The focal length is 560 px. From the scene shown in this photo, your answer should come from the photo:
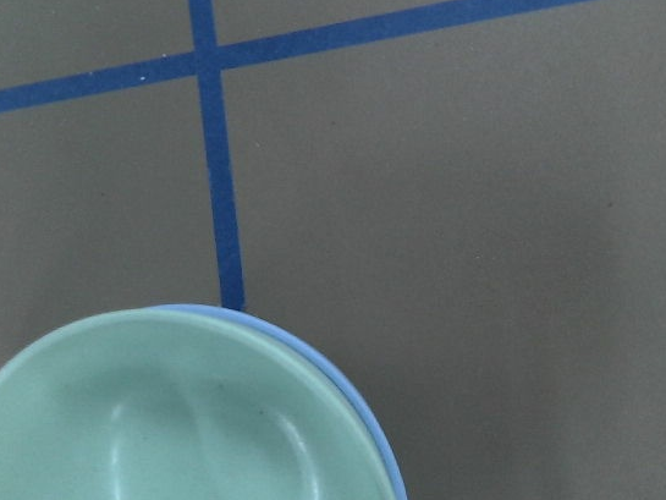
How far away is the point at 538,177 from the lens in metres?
0.208

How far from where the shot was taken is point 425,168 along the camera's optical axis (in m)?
0.215

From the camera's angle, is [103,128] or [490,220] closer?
[490,220]

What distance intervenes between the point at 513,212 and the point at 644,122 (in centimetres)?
5.6

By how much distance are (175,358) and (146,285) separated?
2.03 inches

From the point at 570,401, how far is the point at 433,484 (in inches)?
2.33

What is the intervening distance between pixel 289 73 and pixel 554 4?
0.104 m

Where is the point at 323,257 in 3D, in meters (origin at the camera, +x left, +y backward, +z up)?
(0.004, -0.221, -0.003)

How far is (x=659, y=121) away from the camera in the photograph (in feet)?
0.658

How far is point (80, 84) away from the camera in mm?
243

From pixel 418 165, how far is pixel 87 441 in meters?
0.157

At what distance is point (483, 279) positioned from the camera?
21.0 cm

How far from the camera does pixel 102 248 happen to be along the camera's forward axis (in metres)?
0.239

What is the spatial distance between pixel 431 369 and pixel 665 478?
8.9cm

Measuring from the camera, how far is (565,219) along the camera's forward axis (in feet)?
0.674

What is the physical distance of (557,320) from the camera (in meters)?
0.205

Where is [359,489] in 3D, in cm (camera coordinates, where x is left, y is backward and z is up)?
(-0.9, -18.9, -8.0)

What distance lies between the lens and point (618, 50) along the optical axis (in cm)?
20.4

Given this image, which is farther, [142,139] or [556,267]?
[142,139]

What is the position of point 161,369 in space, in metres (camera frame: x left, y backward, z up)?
(0.059, -0.197, -0.041)

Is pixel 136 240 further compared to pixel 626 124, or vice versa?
pixel 136 240
